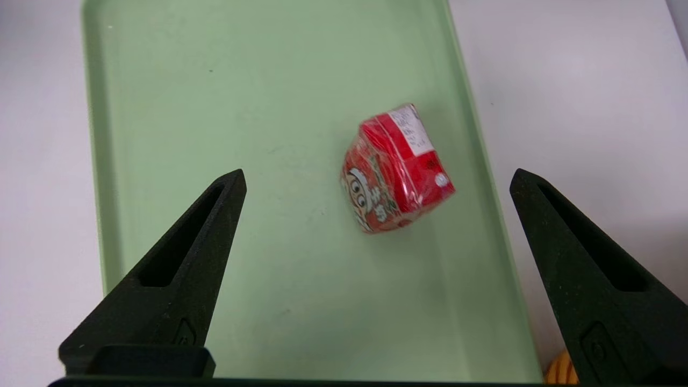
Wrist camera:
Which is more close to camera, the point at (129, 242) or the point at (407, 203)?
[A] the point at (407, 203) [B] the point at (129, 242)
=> A
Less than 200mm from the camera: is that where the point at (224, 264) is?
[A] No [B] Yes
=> B
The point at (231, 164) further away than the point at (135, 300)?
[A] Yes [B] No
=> A
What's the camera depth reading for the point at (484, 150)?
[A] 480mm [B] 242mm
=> B
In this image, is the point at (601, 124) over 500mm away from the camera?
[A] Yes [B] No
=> B
